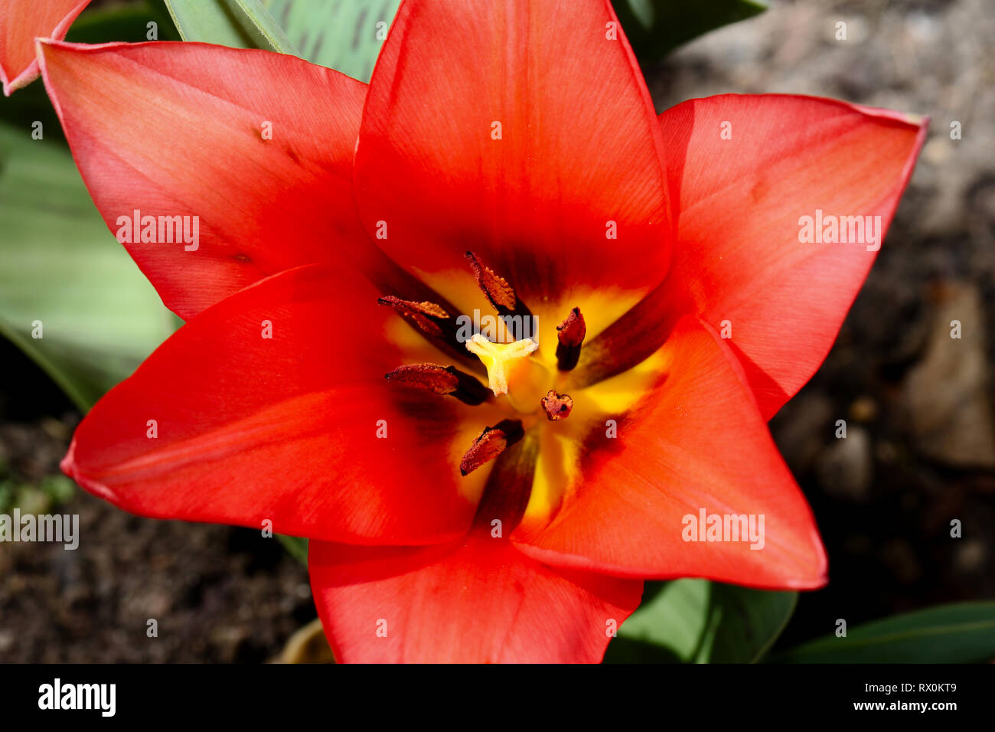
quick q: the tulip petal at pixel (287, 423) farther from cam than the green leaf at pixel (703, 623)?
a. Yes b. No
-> b
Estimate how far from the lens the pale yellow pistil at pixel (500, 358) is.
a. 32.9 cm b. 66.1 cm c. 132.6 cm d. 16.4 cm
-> d
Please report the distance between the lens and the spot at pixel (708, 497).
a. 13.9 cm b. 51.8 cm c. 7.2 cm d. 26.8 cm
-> a
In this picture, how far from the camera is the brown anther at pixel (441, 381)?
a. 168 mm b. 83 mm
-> a
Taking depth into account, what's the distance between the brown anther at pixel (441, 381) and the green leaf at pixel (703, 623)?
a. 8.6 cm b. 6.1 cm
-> b
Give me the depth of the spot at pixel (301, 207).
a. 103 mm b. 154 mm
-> b
